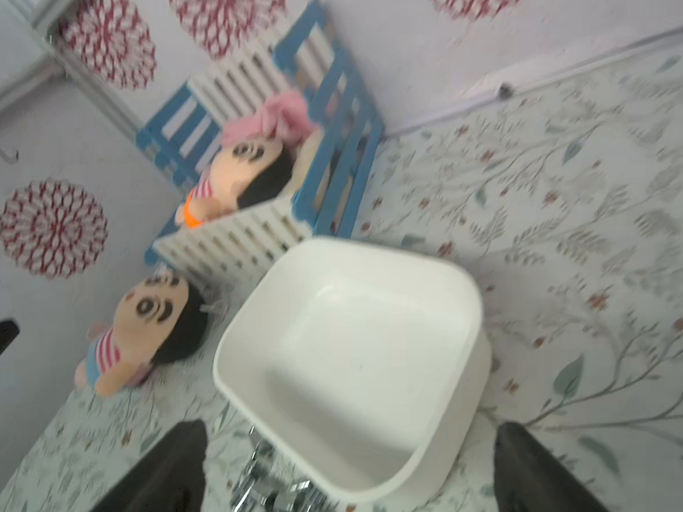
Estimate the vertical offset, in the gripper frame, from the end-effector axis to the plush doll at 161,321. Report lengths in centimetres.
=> 22 cm down
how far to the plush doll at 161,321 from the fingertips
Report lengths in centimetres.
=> ~44 cm
